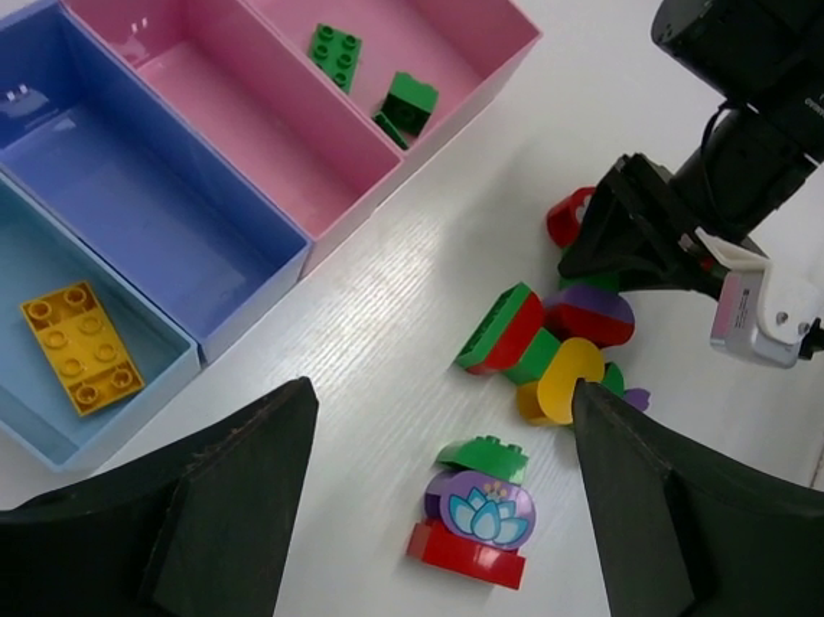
Query: If the photo were flipped vertically, which side would the wide pink bin near (217, 42) be on, left or right?
Result: left
Query: Which direction, right or left, in the image should the yellow brick near (84, 351) be carried to place it onto the green brick near (335, 49)?
Result: right
Query: For the green brick near (335, 49) to have a smaller x coordinate than the yellow brick near (84, 351), which way must the x-axis increase across the image: right or left?
Result: left
